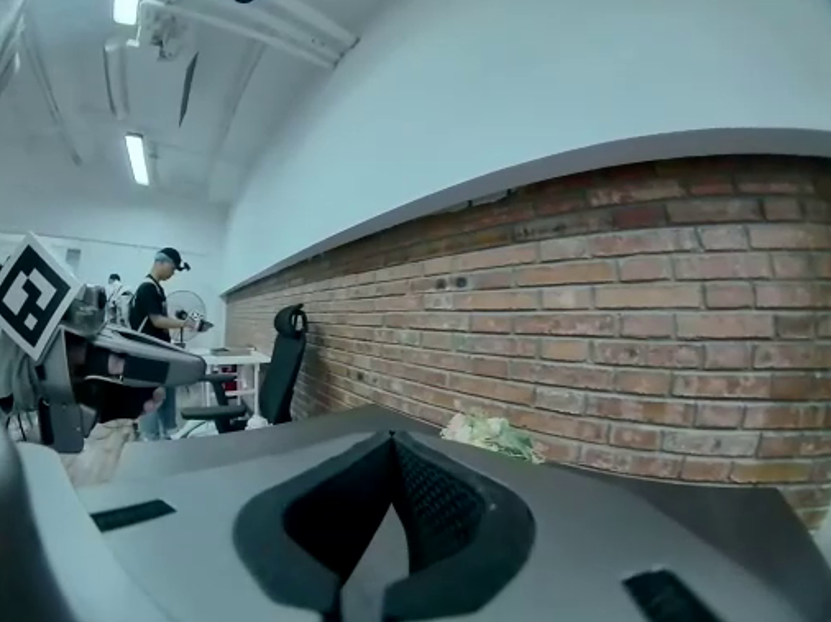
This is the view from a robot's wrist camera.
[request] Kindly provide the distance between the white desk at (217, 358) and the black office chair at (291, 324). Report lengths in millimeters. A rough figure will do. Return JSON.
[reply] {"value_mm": 904}
